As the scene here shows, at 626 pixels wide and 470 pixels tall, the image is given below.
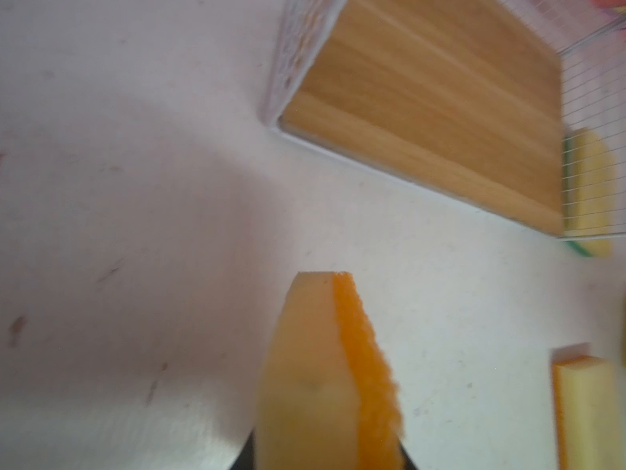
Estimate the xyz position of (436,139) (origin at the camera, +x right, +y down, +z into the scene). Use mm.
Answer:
(91, -65, 192)

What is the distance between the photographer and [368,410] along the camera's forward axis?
6.2 centimetres

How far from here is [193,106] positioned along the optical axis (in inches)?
5.65

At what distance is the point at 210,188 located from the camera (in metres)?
0.143

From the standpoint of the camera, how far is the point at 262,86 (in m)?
0.158

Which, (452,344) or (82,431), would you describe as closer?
(82,431)

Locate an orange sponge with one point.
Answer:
(330, 381)

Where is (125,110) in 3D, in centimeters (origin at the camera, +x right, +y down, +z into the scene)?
(-9.1, -5.7, 13.1)

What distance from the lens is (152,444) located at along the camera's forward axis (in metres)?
0.125

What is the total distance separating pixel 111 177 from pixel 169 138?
0.104 ft

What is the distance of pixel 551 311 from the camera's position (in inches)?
10.11

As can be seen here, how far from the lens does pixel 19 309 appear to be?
0.112 meters

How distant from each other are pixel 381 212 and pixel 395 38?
11.5 cm

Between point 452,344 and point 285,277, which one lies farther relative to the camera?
point 452,344

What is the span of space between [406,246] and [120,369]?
17.5 cm

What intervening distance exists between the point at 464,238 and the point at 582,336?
0.202m

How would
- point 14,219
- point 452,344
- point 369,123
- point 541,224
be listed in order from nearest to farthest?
point 14,219 < point 369,123 < point 452,344 < point 541,224

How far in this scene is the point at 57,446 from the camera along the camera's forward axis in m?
0.113
